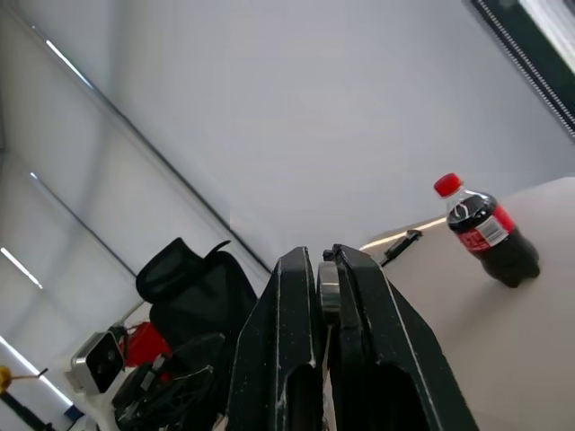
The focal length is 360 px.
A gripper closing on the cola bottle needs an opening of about 59 mm.
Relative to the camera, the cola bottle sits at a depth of 390 mm.
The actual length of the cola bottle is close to 147 mm.
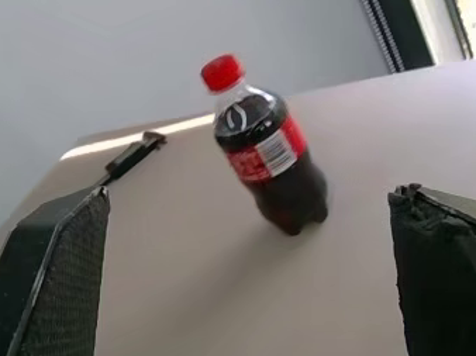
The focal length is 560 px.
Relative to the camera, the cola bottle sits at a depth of 394 mm.
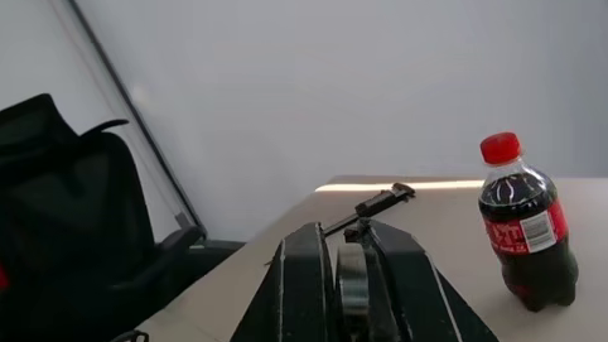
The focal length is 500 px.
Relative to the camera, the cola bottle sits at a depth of 371 mm.
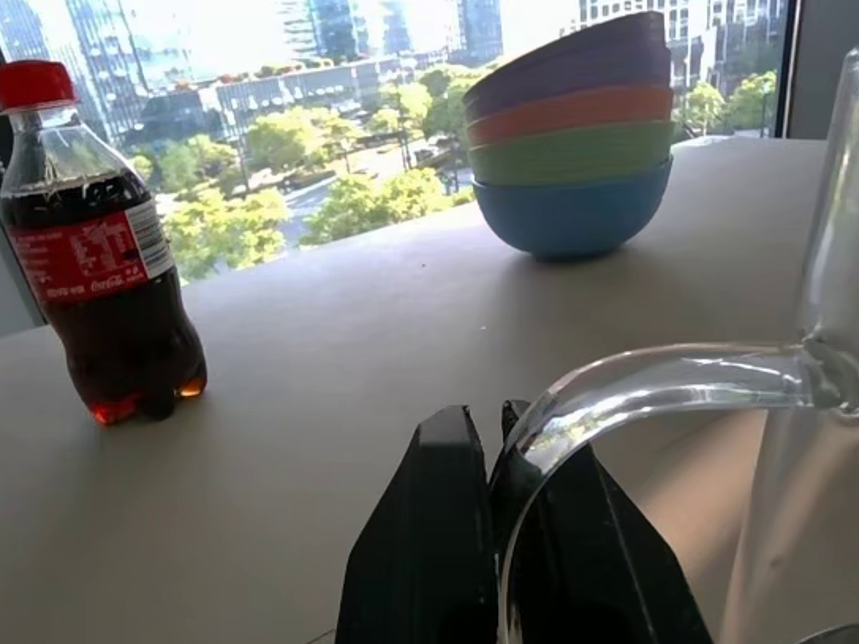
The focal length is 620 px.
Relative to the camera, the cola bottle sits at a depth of 242 mm.
